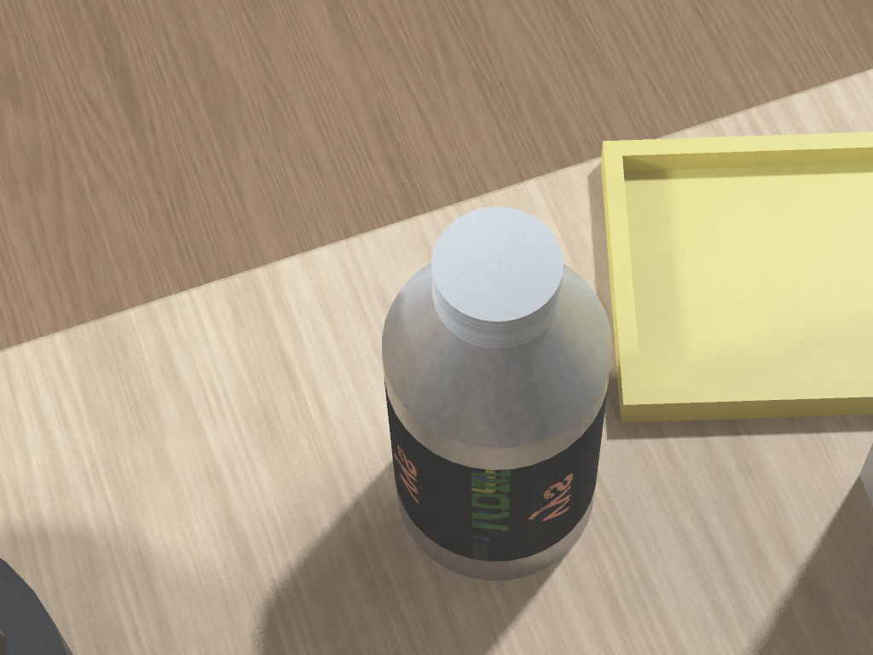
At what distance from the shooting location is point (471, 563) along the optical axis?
527 millimetres

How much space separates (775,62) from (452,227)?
116.5cm

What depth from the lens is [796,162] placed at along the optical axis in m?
0.593

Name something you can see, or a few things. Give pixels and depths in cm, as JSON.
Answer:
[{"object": "bottle", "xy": [496, 397], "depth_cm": 45.1}]

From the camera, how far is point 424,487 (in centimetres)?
49.7

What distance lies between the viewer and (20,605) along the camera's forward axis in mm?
500

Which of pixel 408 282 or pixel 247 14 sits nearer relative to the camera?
pixel 408 282

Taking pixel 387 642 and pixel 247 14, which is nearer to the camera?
pixel 387 642

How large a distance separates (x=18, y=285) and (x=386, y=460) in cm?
97.5

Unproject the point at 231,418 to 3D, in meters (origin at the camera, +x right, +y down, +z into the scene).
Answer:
(-0.060, 0.026, 0.562)

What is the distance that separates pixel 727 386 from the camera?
0.550 meters

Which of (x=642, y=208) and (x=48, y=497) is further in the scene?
(x=642, y=208)

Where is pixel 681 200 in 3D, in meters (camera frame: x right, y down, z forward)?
(0.075, -0.039, 0.590)

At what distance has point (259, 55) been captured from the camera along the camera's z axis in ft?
5.161

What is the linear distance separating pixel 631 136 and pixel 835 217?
0.950m

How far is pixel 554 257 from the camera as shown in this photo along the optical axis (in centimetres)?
43.7

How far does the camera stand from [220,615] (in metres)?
0.534
